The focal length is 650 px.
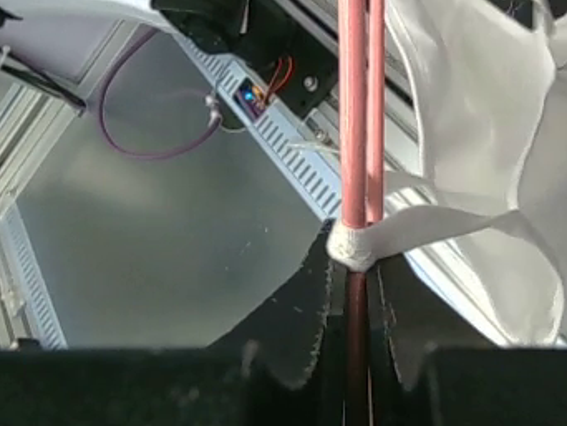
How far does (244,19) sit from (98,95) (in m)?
0.361

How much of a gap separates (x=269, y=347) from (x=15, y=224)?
37.24 inches

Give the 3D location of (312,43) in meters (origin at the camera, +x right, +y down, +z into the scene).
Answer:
(0.029, -0.171, 0.647)

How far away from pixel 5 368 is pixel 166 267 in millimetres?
691

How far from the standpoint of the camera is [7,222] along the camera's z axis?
0.967 metres

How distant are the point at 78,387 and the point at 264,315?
2.26 inches

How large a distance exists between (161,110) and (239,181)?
18.1 centimetres

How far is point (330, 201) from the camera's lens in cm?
59.1

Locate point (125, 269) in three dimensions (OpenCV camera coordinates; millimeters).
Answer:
(-175, 61, 762)

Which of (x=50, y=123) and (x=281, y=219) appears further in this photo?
(x=50, y=123)

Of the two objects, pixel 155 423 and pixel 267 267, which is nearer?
pixel 155 423

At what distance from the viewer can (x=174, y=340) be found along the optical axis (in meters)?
0.681

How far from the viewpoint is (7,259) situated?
0.940m

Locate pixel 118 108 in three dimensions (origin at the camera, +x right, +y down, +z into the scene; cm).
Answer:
(-21.1, -13.6, 85.8)

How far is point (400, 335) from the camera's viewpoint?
8.1 cm

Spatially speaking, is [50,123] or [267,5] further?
[50,123]

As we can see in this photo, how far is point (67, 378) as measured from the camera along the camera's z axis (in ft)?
0.116

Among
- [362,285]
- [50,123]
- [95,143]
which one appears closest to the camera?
[362,285]

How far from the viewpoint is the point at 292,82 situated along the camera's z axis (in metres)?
0.654

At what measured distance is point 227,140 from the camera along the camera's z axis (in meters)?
0.704

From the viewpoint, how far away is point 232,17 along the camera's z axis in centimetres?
58.1

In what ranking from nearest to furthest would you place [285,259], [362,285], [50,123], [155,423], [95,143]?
[155,423], [362,285], [285,259], [95,143], [50,123]

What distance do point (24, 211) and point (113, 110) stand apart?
20.5 cm
